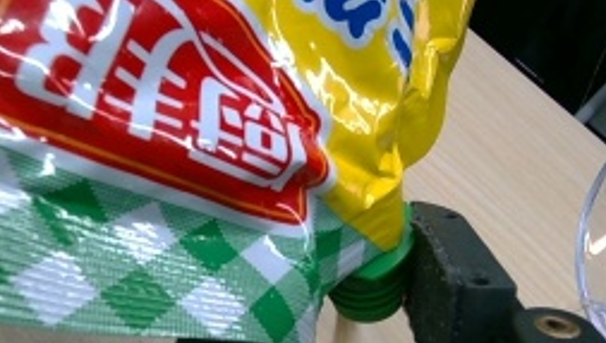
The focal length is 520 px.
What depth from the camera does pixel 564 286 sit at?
1.044 ft

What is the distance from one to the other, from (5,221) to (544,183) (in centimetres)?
41.1

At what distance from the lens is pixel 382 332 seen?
0.777 feet

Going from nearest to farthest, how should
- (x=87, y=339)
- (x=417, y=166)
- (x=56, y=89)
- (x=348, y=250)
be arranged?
(x=56, y=89) < (x=348, y=250) < (x=87, y=339) < (x=417, y=166)

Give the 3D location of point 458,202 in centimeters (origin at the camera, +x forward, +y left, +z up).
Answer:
(33.6, -10.2, -2.1)

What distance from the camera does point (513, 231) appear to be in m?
0.338

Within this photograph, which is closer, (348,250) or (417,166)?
(348,250)

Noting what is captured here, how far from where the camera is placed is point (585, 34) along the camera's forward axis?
68.82 inches

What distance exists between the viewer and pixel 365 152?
77 millimetres

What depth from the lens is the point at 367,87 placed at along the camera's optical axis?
3.09 inches

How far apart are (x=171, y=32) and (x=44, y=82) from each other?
1.5 centimetres

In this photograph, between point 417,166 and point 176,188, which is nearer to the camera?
point 176,188

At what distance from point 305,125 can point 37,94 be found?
3.3 cm

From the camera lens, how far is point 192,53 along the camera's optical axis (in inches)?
2.52

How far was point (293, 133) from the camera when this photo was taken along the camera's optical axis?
69 mm

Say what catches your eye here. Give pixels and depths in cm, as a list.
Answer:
- green spout [372, 284]: 9.1 cm

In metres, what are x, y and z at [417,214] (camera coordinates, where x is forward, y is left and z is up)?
(0.103, -0.023, -0.009)
